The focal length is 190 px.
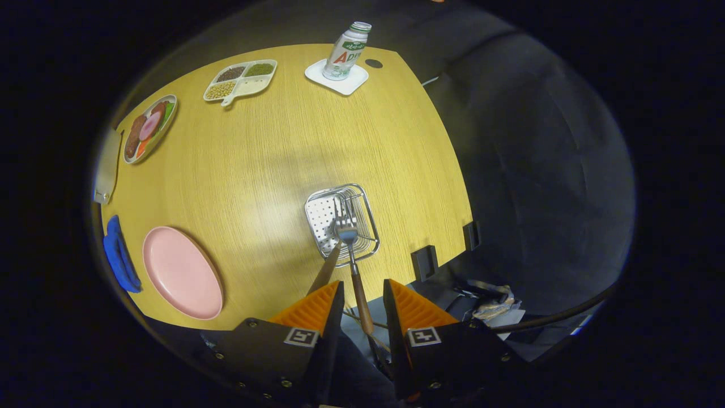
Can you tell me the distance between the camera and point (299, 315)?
8.6 cm

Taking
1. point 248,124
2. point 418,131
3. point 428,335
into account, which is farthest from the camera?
point 418,131

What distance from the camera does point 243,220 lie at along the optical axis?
24.8cm

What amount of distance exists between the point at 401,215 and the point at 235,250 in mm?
310

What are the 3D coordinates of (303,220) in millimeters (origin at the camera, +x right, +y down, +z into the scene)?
(-103, 16, 287)

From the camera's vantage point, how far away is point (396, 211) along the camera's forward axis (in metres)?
0.357

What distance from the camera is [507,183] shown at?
0.594 m

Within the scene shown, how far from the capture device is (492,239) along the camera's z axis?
808 millimetres

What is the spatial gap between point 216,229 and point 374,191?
0.955ft

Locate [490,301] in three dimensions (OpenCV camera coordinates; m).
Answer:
(0.799, 0.669, 0.875)

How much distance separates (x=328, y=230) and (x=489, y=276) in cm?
114.3

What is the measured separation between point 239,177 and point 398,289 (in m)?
0.294

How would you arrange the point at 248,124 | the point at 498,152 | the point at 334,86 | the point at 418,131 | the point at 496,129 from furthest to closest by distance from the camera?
the point at 498,152, the point at 496,129, the point at 418,131, the point at 334,86, the point at 248,124

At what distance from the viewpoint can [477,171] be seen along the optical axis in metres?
0.695

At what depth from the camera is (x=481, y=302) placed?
3.113 feet

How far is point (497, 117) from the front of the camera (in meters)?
0.466

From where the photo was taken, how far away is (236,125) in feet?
0.801

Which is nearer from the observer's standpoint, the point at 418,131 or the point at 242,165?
the point at 242,165

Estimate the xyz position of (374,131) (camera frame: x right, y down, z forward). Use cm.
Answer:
(1.4, -19.1, 35.3)

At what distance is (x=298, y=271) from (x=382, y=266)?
0.154m

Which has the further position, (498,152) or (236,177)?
(498,152)

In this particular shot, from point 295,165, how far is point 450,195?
0.354 m

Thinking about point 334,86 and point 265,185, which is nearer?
point 265,185
